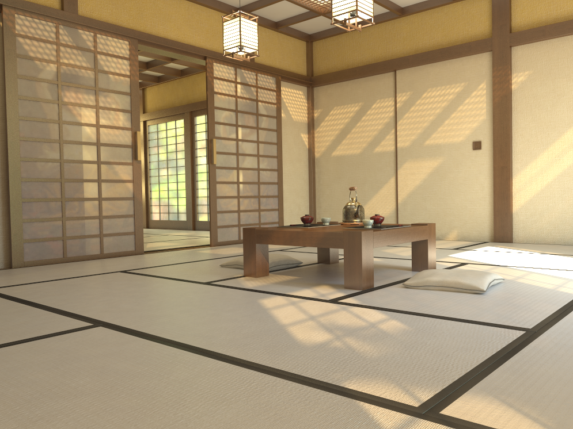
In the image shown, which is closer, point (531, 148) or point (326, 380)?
point (326, 380)

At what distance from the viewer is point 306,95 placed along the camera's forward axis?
25.1 ft

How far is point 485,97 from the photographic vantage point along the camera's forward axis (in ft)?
19.7

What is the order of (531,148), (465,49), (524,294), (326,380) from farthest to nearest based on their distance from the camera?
(465,49) > (531,148) > (524,294) > (326,380)

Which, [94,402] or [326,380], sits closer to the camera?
[94,402]

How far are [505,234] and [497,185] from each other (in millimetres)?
576

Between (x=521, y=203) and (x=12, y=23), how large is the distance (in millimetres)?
5434

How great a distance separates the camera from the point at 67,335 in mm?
2118

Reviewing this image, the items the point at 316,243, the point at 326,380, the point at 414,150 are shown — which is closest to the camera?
the point at 326,380

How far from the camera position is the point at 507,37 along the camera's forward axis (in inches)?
227

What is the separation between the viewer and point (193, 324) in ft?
7.43

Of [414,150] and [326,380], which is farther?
[414,150]

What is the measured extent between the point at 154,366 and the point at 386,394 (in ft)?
2.53

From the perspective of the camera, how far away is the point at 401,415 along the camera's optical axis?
128 centimetres

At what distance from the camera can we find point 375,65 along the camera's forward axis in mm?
6883

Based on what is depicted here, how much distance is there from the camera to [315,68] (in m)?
7.62

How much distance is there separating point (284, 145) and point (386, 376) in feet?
19.4

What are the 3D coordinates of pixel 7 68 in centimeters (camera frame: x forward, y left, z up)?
(438, 239, 126)

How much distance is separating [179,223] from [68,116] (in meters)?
5.22

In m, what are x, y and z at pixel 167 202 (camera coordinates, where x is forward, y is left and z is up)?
(10.19, 2.38, 0.25)

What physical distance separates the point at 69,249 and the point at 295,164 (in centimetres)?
360

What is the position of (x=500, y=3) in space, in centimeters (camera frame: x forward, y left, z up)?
(580, -242, 240)

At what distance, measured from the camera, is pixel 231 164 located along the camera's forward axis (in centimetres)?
637
